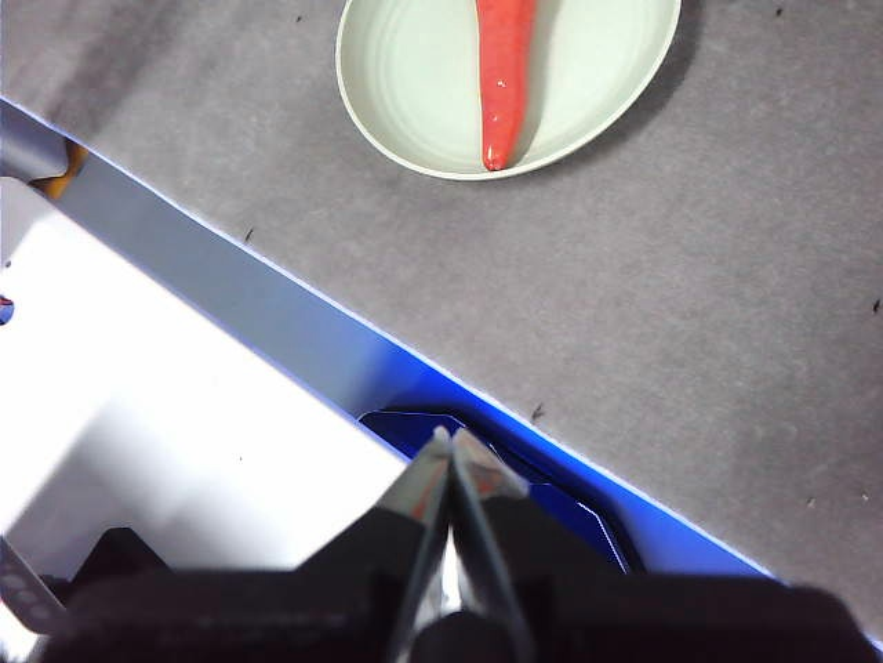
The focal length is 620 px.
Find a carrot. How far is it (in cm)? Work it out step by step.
Location: (511, 97)
Opposite edges: (480, 85), (526, 85)
Apparent span = 526 − 480 = 46 px
True span ≈ 2.5 cm
Distance from the camera = focal length × true span ÷ apparent span = 620 × 2.5 ÷ 46 = 33.7 cm
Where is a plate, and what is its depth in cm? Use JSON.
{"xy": [406, 51], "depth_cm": 39.8}
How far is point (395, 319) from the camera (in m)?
0.356
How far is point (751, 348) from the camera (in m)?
0.296
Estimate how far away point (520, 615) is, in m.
0.071
